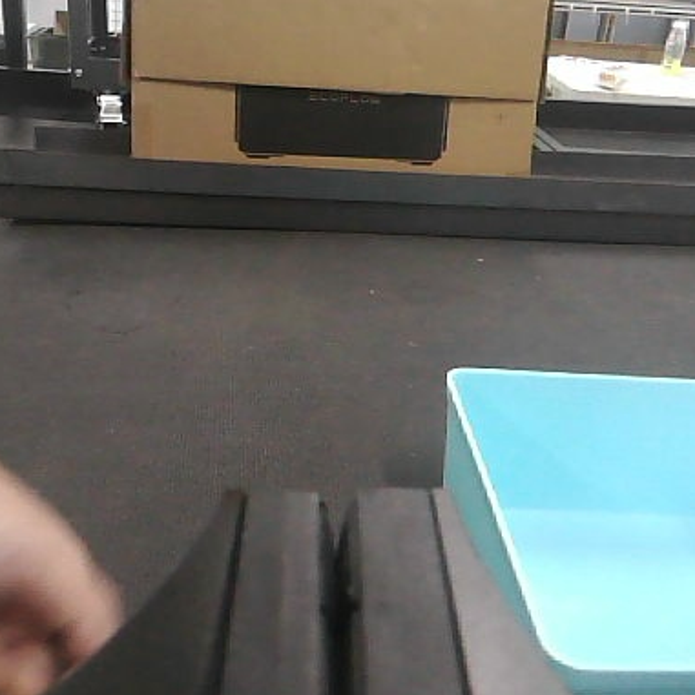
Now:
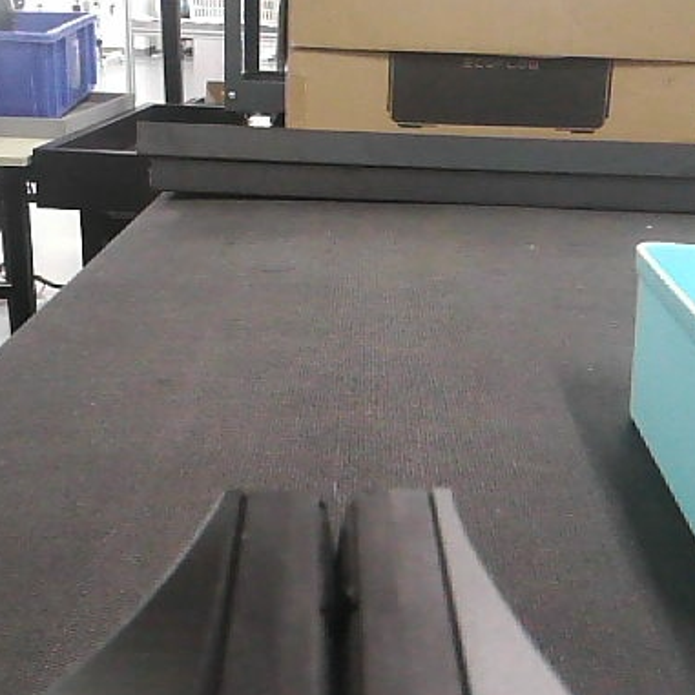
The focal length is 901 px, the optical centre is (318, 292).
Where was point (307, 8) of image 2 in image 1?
[152, 39]
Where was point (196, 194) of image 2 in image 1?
[37, 220]
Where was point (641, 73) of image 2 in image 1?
[475, 110]
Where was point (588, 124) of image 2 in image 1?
[427, 157]
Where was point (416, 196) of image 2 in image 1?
[265, 223]
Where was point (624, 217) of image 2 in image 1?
[459, 247]
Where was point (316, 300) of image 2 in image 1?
[161, 372]
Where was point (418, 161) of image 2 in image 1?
[266, 191]
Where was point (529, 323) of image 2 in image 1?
[363, 397]
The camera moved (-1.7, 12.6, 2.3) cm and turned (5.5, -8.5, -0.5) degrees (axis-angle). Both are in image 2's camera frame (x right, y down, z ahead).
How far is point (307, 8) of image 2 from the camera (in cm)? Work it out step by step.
In image 1: (152, 39)
Lens distortion: small
Corrected for the turn = (152, 39) rotated by (-5.5, 8.5, 0.5) degrees = (291, 133)
Parallax in y = 133 − 8 = 125 px
Pixels from centre = 133 − 292 = -159 px
Depth = (focal length × move down − pixels from centre × move ahead) / parallax = (901 × 12.6 − (-159) × 2.3) / 125 = (11352.6 − (-365.7)) / 125 = 11718.3 / 125 = 93.7 cm
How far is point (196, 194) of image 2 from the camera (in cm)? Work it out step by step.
In image 1: (37, 220)
Lens distortion: small
Corrected for the turn = (37, 220) rotated by (-5.5, 8.5, 0.5) degrees = (179, 306)
Parallax in y = 306 − 194 = 112 px
Pixels from centre = 306 − 292 = 14 px
Depth = (focal length × move down − pixels from centre × move ahead) / parallax = (901 × 12.6 − 14 × 2.3) / 112 = (11352.6 − 32.2) / 112 = 11320.4 / 112 = 101.1 cm
